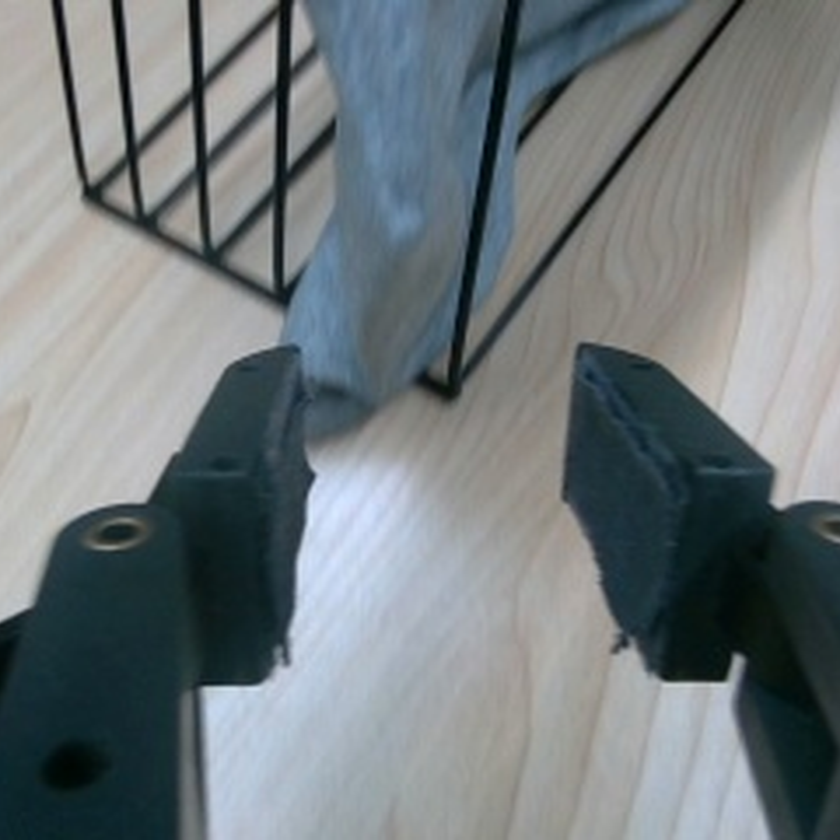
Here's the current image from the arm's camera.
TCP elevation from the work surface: 8.4 cm
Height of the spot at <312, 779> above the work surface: 0.0 cm
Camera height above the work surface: 18.5 cm
